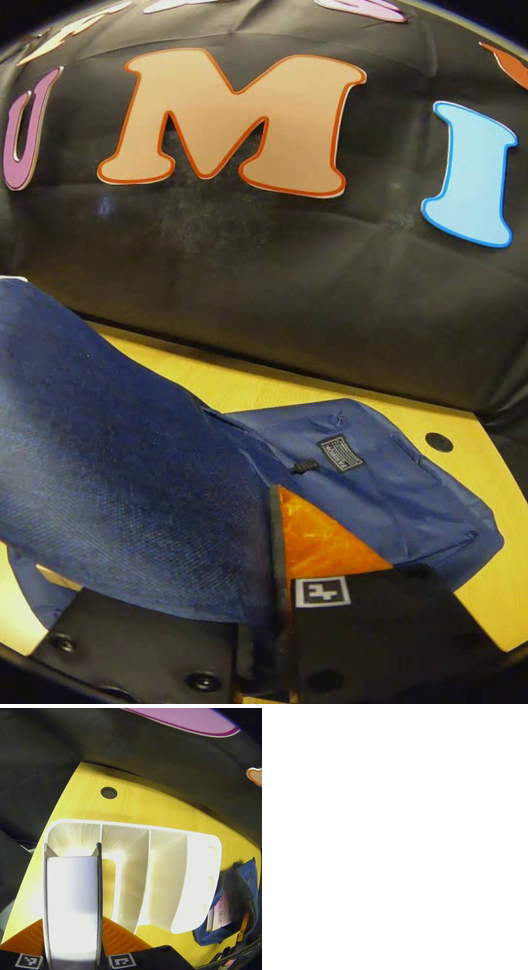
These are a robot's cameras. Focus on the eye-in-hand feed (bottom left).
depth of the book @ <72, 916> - 0.088 m
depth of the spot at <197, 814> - 0.607 m
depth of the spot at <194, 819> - 0.592 m
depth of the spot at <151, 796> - 0.554 m
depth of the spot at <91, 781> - 0.491 m
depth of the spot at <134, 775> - 0.556 m
